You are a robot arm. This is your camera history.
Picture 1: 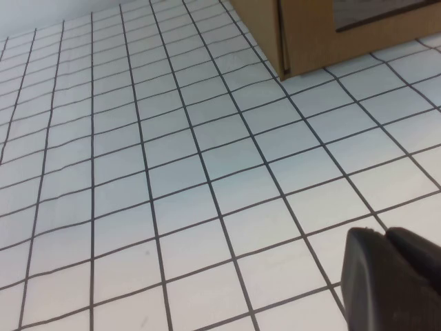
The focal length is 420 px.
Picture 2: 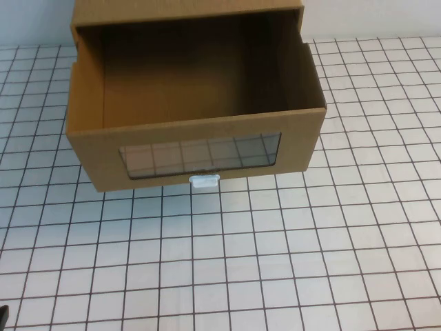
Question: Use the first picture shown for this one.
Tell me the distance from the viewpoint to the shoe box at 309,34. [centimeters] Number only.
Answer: 38.0

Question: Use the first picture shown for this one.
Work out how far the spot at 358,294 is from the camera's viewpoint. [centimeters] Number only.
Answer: 9.8

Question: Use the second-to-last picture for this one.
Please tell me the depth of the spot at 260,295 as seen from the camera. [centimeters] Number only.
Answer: 24.8

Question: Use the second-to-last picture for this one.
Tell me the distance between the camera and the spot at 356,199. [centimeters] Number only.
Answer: 28.7

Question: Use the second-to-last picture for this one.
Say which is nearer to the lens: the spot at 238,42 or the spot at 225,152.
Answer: spot at 225,152

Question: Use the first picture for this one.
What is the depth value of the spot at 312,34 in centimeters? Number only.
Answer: 38.0

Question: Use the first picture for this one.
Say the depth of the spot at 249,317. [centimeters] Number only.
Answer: 24.0

